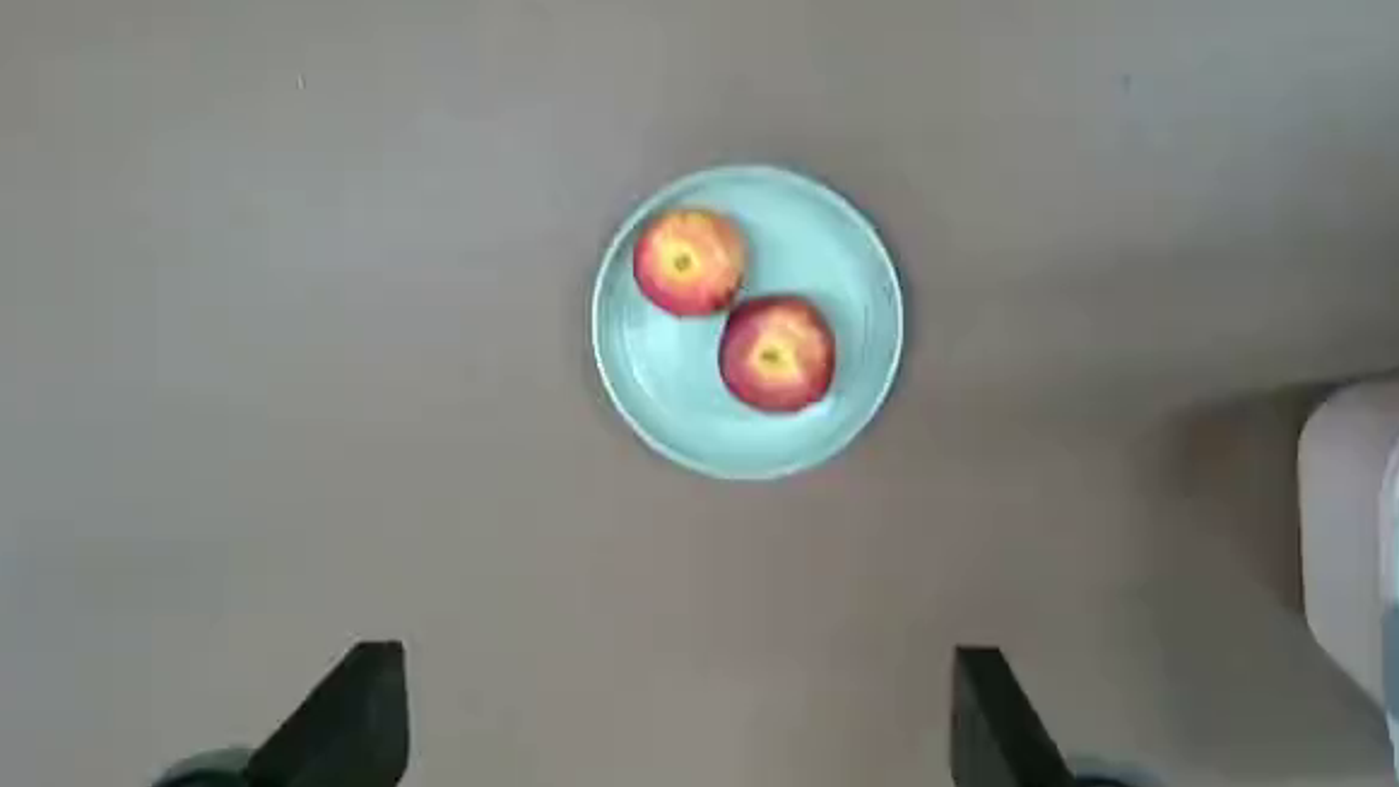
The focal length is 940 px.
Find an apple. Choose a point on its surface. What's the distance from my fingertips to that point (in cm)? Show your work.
Where the fingertips would meet: at (684, 660), depth ≈ 15.6 cm
Apple: at (774, 345), depth ≈ 55.5 cm
Forward = object depth − fingertip depth = 55.5 − 15.6 = 39.9 cm
Right of the fingertips ≈ 3.2 cm
Down from the fingertips ≈ -5.8 cm
Total distance = √(forward² + right² + down²) = √(39.9² + 3.2² + (-5.8)²) = 40.4 cm
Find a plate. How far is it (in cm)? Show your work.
Pixel: (817, 249)
Edge pixels: (747, 167), (747, 477)
Apparent size = 477 − 167 = 310 px
Real size ≈ 20.1 cm
Distance = focal length × real size ÷ apparent size = 940 × 20.1 ÷ 310 = 60.9 cm
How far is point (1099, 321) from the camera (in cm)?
61.2
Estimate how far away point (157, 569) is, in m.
0.668
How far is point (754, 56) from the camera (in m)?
0.602
